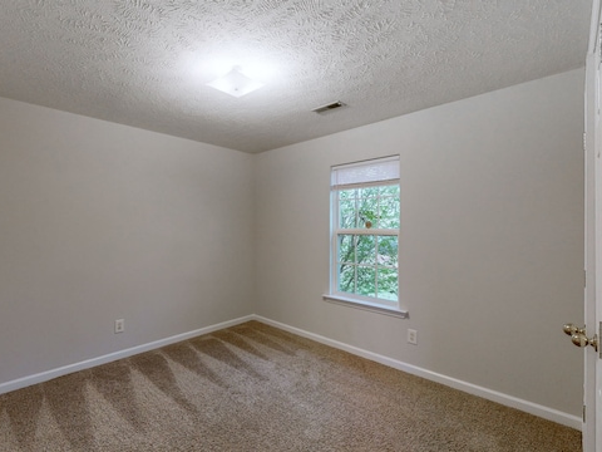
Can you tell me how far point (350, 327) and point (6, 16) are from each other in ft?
10.9

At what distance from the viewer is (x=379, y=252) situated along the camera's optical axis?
3160mm

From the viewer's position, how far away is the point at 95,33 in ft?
5.01

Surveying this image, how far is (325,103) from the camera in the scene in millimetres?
2557

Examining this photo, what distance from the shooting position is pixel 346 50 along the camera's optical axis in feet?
5.98

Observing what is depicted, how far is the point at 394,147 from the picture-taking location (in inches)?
115

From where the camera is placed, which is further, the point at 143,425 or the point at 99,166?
the point at 99,166

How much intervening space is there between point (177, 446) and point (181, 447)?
26 millimetres

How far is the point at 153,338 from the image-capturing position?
121 inches

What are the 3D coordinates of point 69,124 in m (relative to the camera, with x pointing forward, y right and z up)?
(2.51, -2.02, 0.88)

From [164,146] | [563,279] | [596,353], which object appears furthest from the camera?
[164,146]

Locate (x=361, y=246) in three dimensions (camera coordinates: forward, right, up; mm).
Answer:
(3306, 605, -214)

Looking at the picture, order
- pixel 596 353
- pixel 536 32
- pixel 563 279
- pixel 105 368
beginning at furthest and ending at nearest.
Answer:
pixel 105 368, pixel 563 279, pixel 536 32, pixel 596 353

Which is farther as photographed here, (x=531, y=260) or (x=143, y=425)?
(x=531, y=260)

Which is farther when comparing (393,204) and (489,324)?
(393,204)

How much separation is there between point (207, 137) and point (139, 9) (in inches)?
79.9

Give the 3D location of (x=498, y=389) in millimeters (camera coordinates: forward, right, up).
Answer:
(2417, 1406, -1183)

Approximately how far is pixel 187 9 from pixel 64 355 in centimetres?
282

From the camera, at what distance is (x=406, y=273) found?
112 inches

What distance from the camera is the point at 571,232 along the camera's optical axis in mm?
2188

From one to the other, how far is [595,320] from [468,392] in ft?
5.54

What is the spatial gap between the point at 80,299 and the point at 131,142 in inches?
60.7

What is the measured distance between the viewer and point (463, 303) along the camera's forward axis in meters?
2.57
